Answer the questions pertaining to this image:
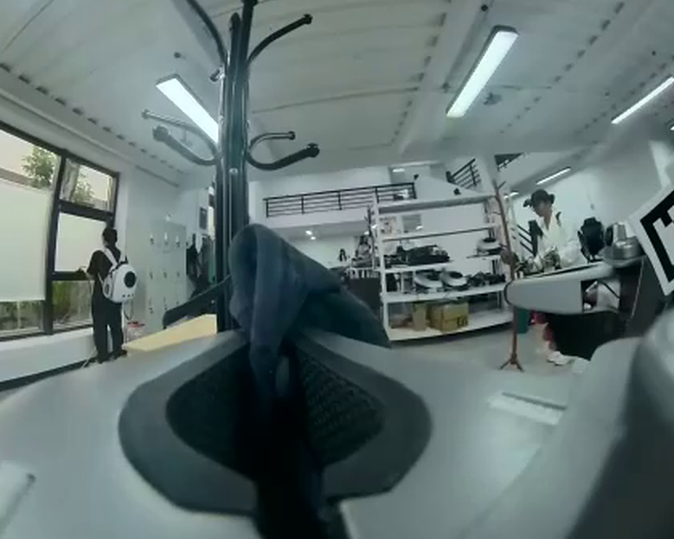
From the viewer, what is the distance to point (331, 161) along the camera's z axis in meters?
3.68

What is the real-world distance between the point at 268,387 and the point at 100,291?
3.07 metres

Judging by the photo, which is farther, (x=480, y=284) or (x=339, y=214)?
(x=339, y=214)

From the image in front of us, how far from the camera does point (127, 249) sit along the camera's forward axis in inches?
96.48

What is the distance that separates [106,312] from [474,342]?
422.6 centimetres

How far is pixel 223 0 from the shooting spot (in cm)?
83.0

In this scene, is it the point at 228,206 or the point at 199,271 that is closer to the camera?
the point at 228,206

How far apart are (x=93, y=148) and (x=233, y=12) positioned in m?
2.52

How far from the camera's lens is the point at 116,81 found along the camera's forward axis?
3.720ft

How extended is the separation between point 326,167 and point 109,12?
3416mm

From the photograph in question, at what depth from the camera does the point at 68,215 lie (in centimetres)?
169.0

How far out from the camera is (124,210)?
8.098 ft

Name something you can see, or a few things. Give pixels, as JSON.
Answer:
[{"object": "dark fabric", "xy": [286, 321]}]

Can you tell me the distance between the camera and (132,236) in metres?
2.45

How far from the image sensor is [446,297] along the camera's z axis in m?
3.16

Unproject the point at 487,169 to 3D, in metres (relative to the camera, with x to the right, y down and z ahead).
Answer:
(2.431, -1.423, 3.533)

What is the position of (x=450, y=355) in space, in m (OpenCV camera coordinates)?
(1.275, 0.971, 2.779)

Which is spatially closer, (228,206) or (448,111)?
(228,206)
